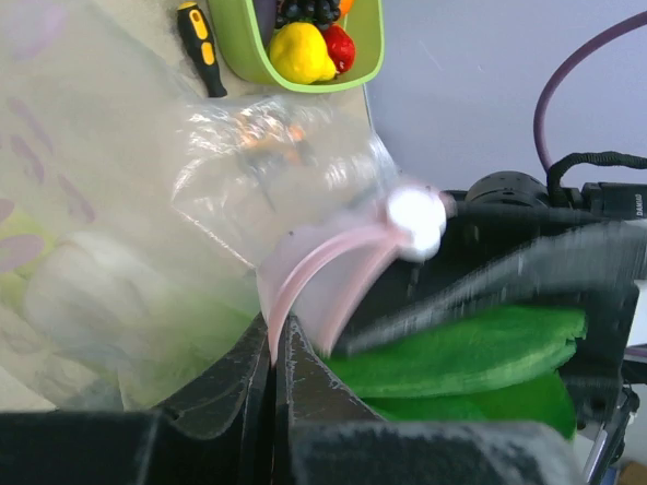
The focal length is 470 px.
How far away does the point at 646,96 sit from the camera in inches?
25.03

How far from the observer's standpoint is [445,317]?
157mm

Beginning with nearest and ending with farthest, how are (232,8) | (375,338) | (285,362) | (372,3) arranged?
(285,362), (375,338), (232,8), (372,3)

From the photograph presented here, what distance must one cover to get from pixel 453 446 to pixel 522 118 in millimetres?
787

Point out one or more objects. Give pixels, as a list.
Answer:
- zipper (315, 263)

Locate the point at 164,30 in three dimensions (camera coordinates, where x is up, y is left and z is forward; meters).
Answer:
(0.217, 0.162, 0.471)

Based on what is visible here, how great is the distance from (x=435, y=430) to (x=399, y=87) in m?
0.847

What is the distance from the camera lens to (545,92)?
2.272 ft

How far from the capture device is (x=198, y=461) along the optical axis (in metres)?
0.044

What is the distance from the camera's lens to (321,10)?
0.586 meters

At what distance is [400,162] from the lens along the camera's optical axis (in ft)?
2.893

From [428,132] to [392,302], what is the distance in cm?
72.5

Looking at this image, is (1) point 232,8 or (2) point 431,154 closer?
(1) point 232,8

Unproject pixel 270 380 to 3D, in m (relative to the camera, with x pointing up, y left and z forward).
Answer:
(-0.028, 0.011, 0.096)

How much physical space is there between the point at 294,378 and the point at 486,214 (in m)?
0.122

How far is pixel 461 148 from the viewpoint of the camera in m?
0.806

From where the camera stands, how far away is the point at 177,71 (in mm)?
486

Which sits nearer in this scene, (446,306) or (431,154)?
(446,306)
